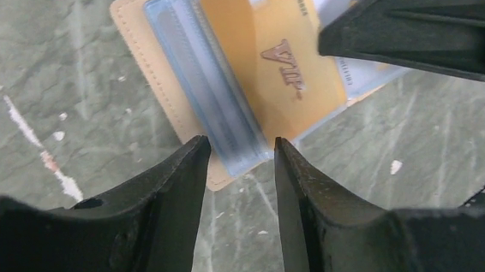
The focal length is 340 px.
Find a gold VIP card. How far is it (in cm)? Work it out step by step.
Pixel: (260, 14)
Edge pixels: (234, 73), (317, 32)
Size in the image = √((317 − 234)² + (73 − 32)²) = 93 px
True size ≈ 4.9 cm
Depth = focal length × true size ÷ size in the image = 340 × 4.9 ÷ 93 = 17.9 cm
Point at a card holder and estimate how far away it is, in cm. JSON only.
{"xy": [177, 18], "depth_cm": 15.3}
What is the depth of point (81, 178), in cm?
15.1
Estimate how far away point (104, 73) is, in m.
0.146
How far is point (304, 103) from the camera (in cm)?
18.4
